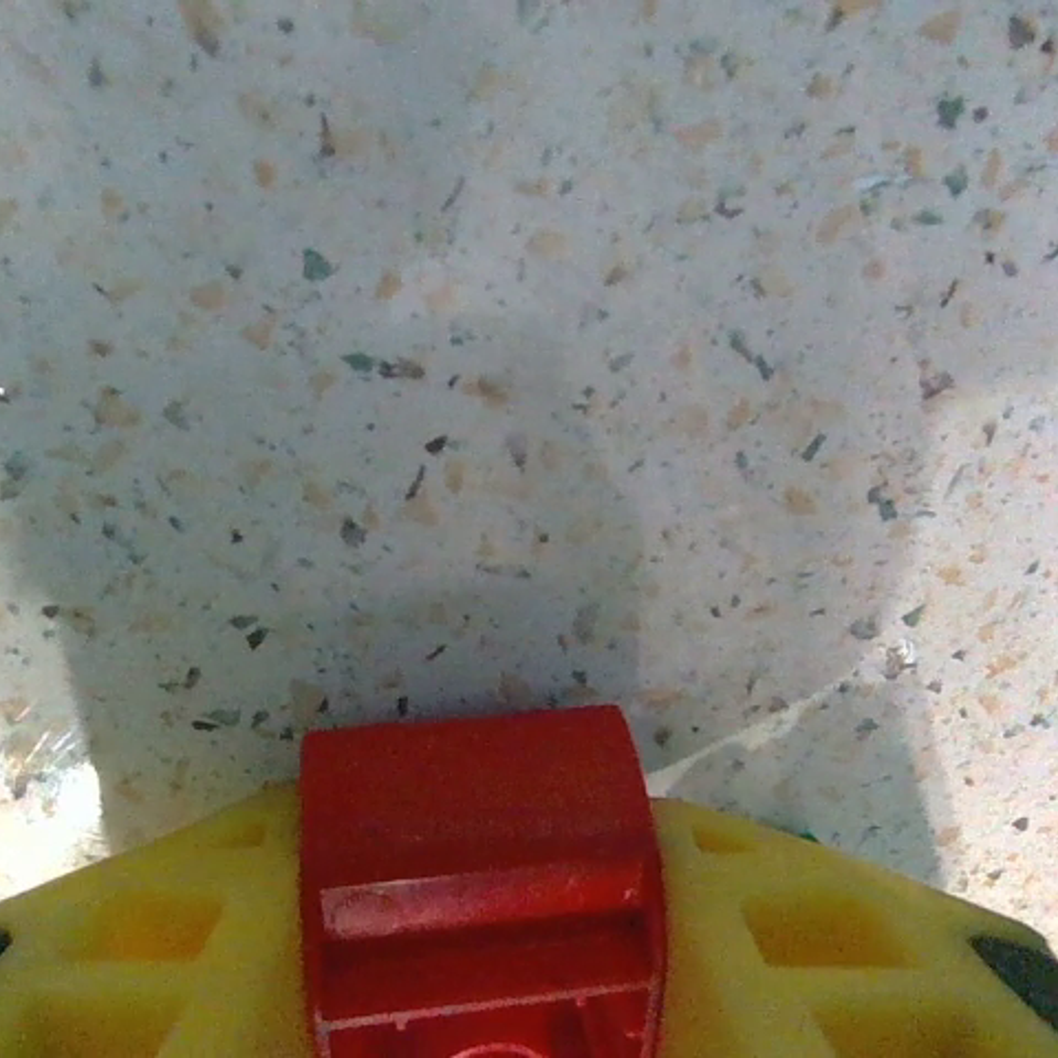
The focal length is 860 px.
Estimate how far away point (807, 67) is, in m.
0.070
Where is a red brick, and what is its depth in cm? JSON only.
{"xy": [477, 827], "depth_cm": 7.5}
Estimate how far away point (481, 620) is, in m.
0.085
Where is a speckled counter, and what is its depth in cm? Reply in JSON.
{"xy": [494, 331], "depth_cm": 7.4}
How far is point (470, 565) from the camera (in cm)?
8.2
